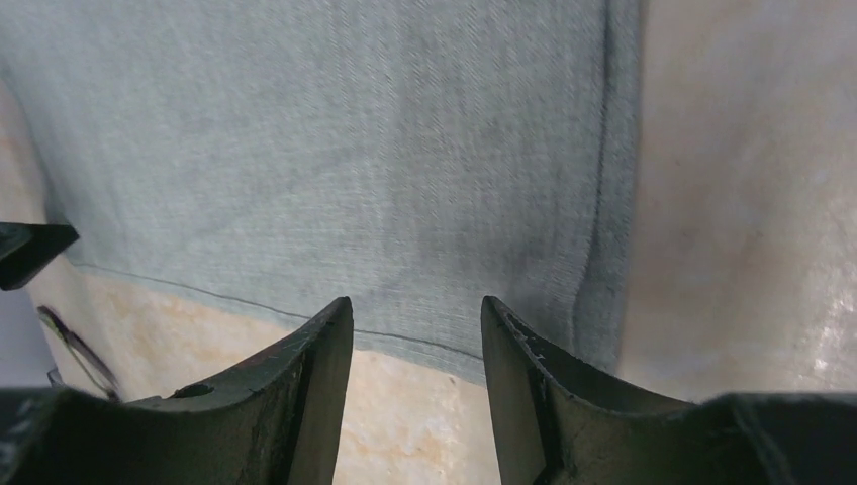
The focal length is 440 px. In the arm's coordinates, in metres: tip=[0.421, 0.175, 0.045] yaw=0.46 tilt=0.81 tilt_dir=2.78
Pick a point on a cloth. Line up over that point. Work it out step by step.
Cloth: at (307, 151)
Where the gripper would land: (454, 283)
Gap right in the image ≈ -0.075 m
Gap up in the image ≈ 0.045 m
Image right, in the arm's axes = (cos(yaw), sin(yaw)) = (cos(0.46), sin(0.46)) = (0.896, 0.444)
Image up, in the arm's axes = (-sin(yaw), cos(yaw)) = (-0.444, 0.896)
Move = gap right × image right + gap up × image up = -0.075 × (0.896, 0.444) + 0.045 × (-0.444, 0.896) = (-0.087, 0.007) m
Goal = tip + move = (0.421, 0.175) + (-0.087, 0.007) = (0.334, 0.182) m
Distance to move = √((-0.087)² + 0.007²) = 0.087 m
Already lined up (within 0.02 m)? 0.087 ≥ 0.02, so no
